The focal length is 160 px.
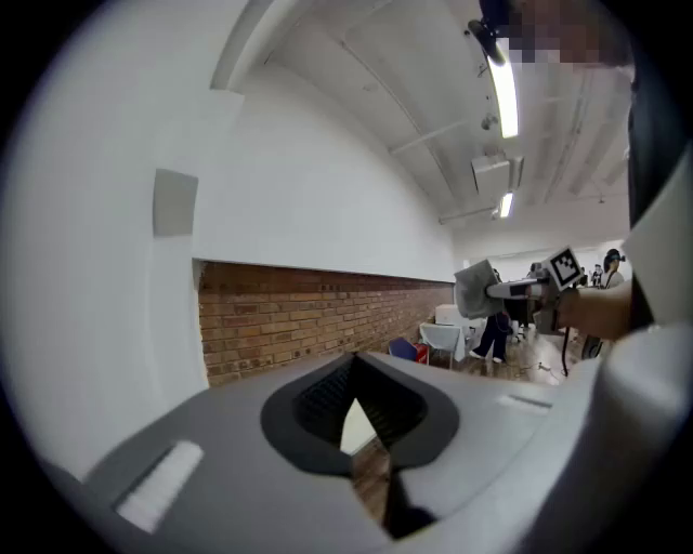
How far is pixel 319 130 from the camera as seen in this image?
0.989 meters

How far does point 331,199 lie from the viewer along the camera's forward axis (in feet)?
3.391

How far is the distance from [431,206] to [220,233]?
3.492 meters

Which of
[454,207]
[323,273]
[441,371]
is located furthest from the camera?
[454,207]

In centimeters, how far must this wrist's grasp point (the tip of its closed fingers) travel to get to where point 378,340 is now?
155.3

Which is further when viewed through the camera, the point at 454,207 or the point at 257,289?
the point at 454,207

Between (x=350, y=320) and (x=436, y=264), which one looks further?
(x=436, y=264)

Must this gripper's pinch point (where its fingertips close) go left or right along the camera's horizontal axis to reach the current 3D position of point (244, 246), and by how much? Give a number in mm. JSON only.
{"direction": "left", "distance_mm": 464}

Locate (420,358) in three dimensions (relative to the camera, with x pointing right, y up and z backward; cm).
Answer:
(92.5, -104.0, -184.9)

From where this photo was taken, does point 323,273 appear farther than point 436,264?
No

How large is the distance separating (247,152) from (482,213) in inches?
157.53

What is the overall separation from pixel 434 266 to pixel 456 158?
1.849 m

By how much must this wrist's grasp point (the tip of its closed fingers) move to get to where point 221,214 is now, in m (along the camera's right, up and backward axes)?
(-0.548, 0.320, -0.462)

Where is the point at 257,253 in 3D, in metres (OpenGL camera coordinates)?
(-0.412, 0.106, -0.685)

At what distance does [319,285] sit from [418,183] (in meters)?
2.636

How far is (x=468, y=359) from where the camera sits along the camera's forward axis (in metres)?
2.366

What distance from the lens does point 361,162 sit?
1.318 metres

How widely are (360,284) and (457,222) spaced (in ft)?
13.117

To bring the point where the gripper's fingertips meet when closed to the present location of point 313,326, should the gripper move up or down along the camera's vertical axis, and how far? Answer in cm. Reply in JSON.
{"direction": "down", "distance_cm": 27.1}

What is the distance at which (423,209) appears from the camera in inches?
98.14

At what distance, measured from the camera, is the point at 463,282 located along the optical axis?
0.304 m

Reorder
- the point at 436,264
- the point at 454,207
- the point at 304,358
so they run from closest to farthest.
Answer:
the point at 304,358 → the point at 436,264 → the point at 454,207

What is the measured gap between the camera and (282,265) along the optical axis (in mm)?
771

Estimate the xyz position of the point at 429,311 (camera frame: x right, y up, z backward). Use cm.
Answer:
(142.5, -59.7, -265.3)

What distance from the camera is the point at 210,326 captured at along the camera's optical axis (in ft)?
2.050

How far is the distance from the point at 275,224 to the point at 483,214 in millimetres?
4042

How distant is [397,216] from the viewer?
5.651 ft
